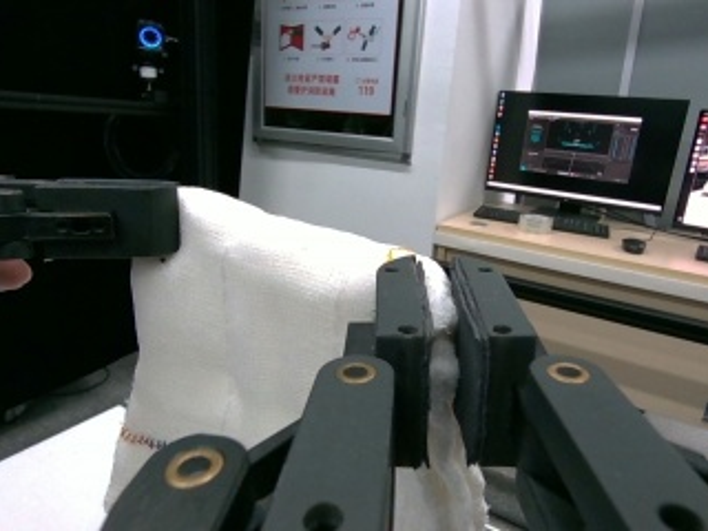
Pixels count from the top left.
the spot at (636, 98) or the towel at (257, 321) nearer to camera That would be the towel at (257, 321).
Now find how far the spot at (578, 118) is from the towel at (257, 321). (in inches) Straight line: 66.3 in.
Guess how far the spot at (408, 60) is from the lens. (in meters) Around 1.391 m.
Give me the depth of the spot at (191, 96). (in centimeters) Roughly 147.7 cm.
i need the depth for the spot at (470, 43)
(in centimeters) The spot at (470, 43) sits about 140.9 cm away.
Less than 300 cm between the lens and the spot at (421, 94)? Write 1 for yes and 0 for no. 1
